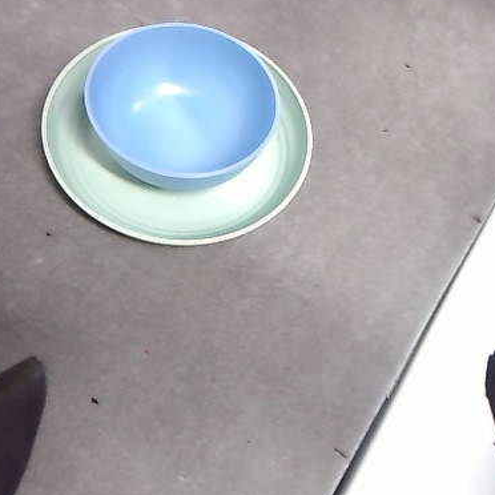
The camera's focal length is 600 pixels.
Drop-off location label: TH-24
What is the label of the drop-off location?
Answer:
TH-24
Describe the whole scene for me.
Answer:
A blue bowl sits on a pale green plate on a mottled grey surface dotted with dark specks. A bright white area lies beyond the edge of the surface at the lower right. Dark shapes poke into view at the lower left and the right edge.
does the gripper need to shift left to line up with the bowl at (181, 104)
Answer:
yes
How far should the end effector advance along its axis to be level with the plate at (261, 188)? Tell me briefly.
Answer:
34.2cm or so.
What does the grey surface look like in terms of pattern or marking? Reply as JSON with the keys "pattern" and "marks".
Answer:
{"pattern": "mottled grey", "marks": "scattered small dark specks"}
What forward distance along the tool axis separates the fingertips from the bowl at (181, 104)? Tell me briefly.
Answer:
Around 38.7cm to go.
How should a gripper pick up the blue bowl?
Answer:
Pinch the bowl by its rim and lift it straight up, without catching the plate underneath.
